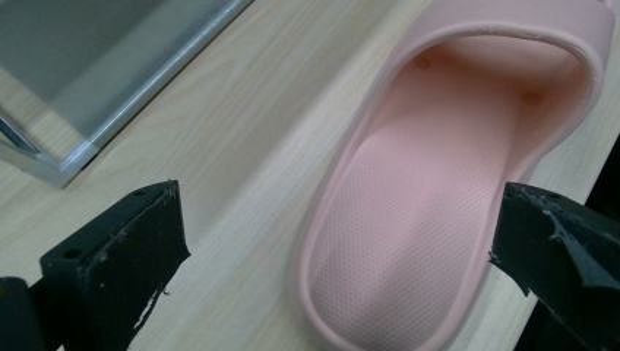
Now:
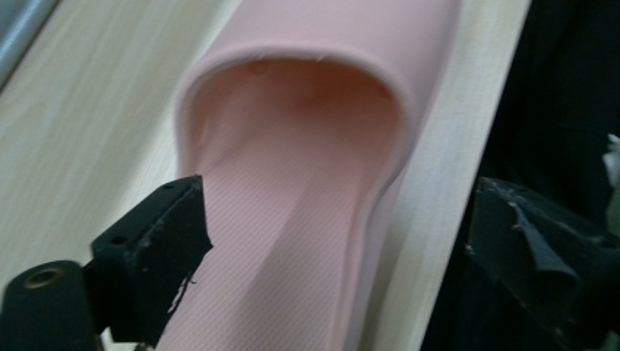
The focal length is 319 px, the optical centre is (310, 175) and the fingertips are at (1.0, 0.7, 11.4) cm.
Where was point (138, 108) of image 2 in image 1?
[307, 79]
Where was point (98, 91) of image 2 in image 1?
[278, 61]
